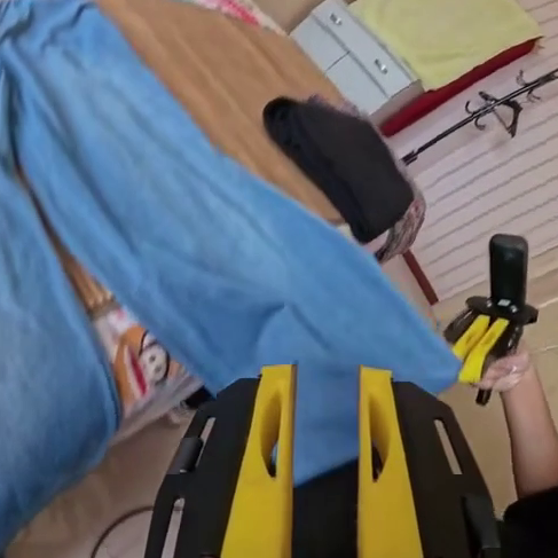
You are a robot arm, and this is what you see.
what is distance of point (385, 101) to the camera
[A] 1205mm [B] 1858mm
B

Identify whichever of point (154, 205) and point (150, 293) lies farther from the camera.
[A] point (150, 293) [B] point (154, 205)
B

From this vantage point, how far off is point (150, 343)?
[A] 277mm [B] 143mm [C] 74mm [D] 534mm
A

Compute the depth of point (432, 159) in camera coordinates.
[A] 1220mm [B] 2209mm [C] 372mm [D] 674mm
B

Which of point (353, 181) and point (166, 374) is at the greater distance from the camera?
[A] point (353, 181) [B] point (166, 374)
A

How distant is point (385, 101) from point (353, 181)?
[A] 1627mm [B] 2747mm
A

